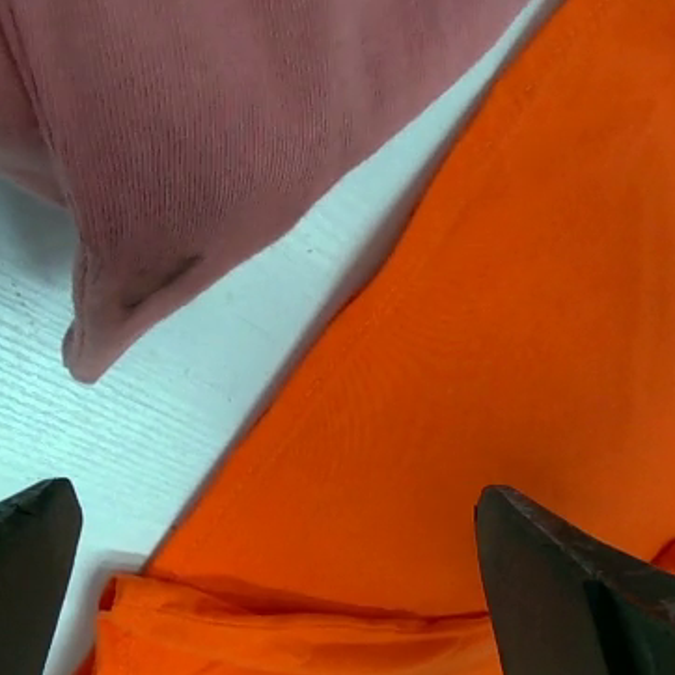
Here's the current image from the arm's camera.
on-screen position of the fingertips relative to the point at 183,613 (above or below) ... above
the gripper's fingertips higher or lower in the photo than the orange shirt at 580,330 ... lower
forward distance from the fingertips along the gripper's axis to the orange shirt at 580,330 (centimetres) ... 15.5
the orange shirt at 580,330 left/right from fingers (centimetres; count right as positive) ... 13.0
